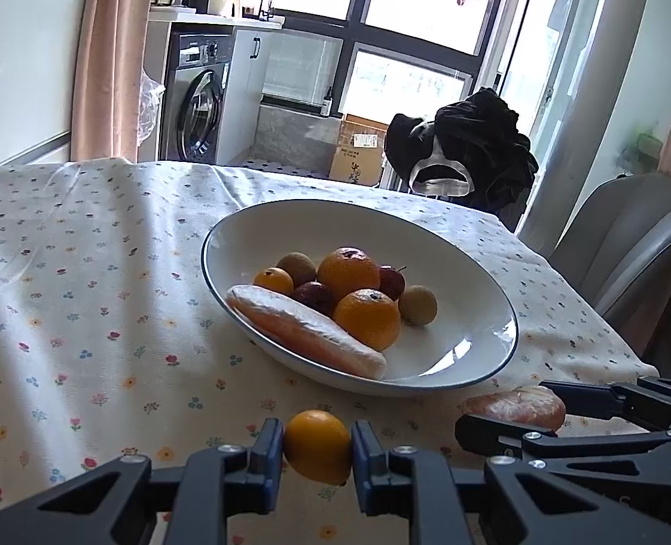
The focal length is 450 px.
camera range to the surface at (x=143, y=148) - 143 cm
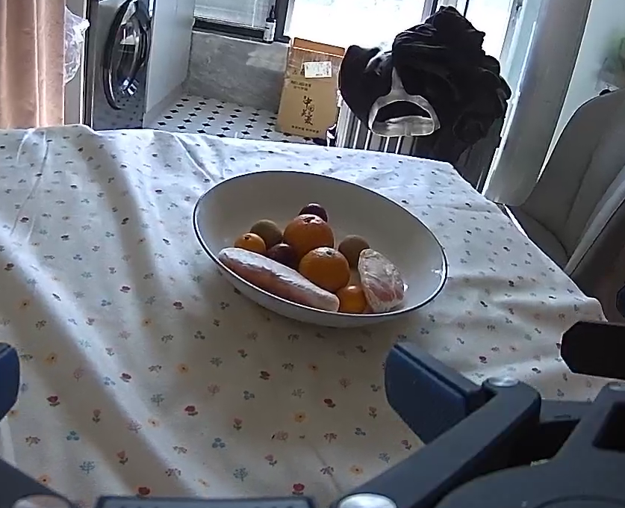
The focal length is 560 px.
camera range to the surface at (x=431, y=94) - 133 cm
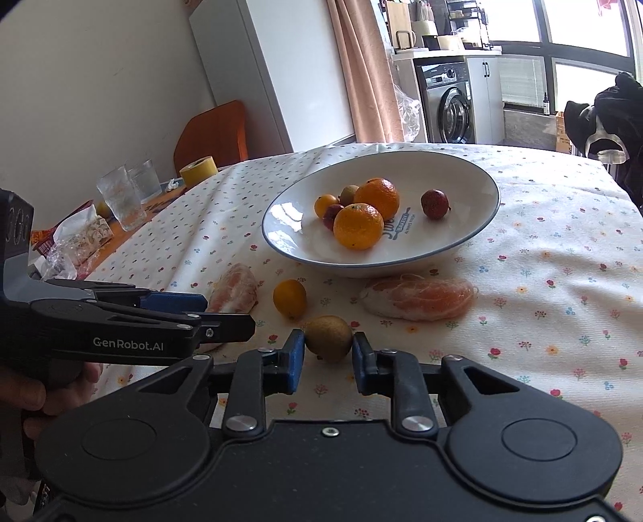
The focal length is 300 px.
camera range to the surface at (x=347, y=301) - 21 cm
